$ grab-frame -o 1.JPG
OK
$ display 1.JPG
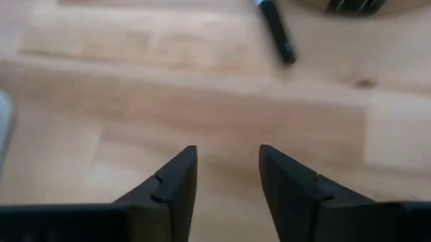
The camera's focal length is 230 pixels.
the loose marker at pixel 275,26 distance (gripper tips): 9.7 centimeters
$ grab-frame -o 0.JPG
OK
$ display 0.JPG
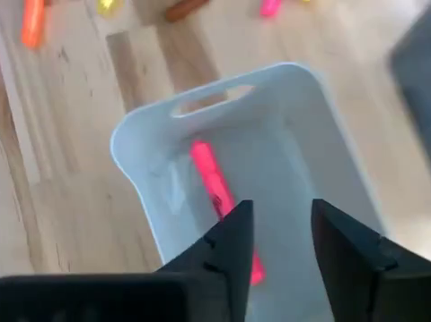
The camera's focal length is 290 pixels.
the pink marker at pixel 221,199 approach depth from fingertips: 11.2 centimeters
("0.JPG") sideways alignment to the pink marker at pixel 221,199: left by 3.9 centimeters
